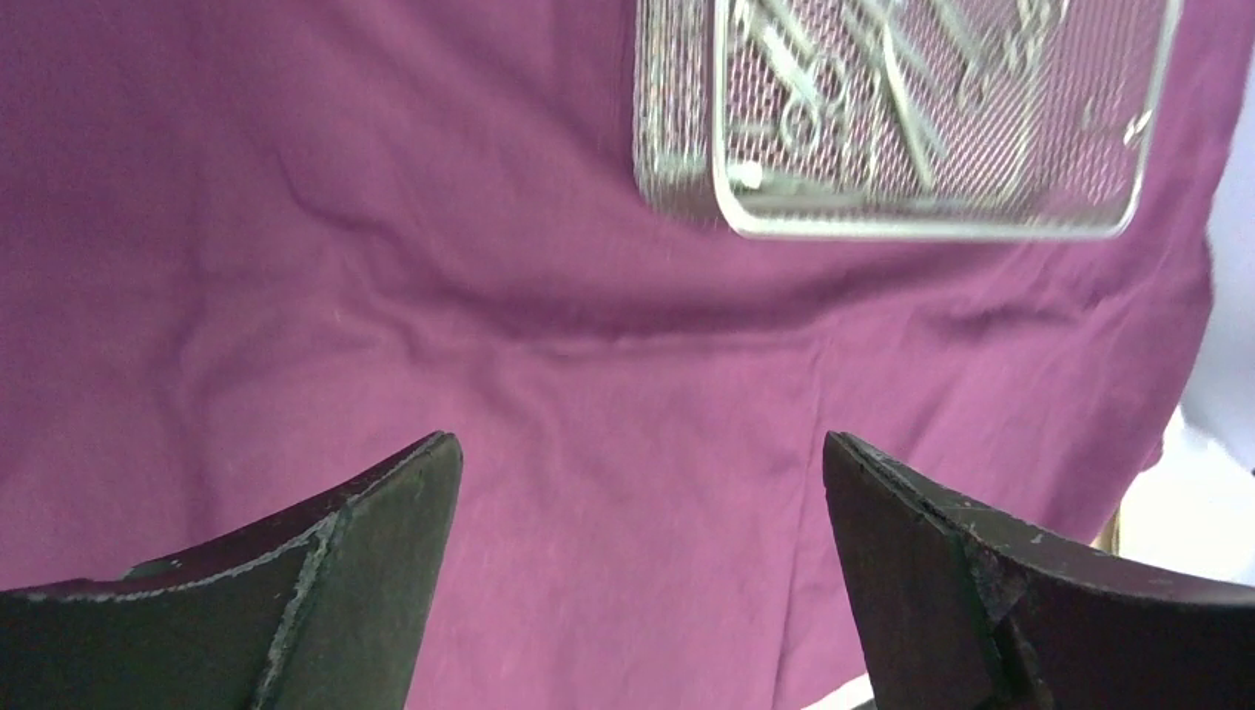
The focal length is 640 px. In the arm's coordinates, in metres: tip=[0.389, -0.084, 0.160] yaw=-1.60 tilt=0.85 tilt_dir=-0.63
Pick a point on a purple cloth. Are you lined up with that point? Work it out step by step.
Purple cloth: at (342, 258)
Where the gripper would land if it went straight down: (461, 346)
Gap right in the image ≈ -0.042 m
Gap up in the image ≈ 0.037 m
Image right, in the arm's axes = (cos(yaw), sin(yaw)) = (cos(-1.60), sin(-1.60)) = (-0.029, -1.000)
Image up, in the arm's axes = (-sin(yaw), cos(yaw)) = (1.000, -0.029)
Move = gap right × image right + gap up × image up = -0.042 × (-0.029, -1.000) + 0.037 × (1.000, -0.029) = (0.038, 0.041) m
Target = tip + move = (0.389, -0.084) + (0.038, 0.041) = (0.427, -0.043) m
Length of the move = √(0.038² + 0.041²) = 0.056 m
Lined up (within 0.02 m)? 0.056 ≥ 0.02, so no
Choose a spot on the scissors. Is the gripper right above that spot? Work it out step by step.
Scissors: at (817, 111)
Where the gripper would land if it went straight down: (461, 346)
Gap right in the image ≈ 0.188 m
Gap up in the image ≈ 0.107 m
Image right, in the arm's axes = (cos(yaw), sin(yaw)) = (cos(-1.60), sin(-1.60)) = (-0.029, -1.000)
Image up, in the arm's axes = (-sin(yaw), cos(yaw)) = (1.000, -0.029)
Move = gap right × image right + gap up × image up = 0.188 × (-0.029, -1.000) + 0.107 × (1.000, -0.029) = (0.102, -0.191) m
Target = tip + move = (0.389, -0.084) + (0.102, -0.191) = (0.491, -0.275) m
Length of the move = √(0.102² + (-0.191)²) = 0.217 m
Lined up (within 0.02 m)? 0.217 ≥ 0.02, so no
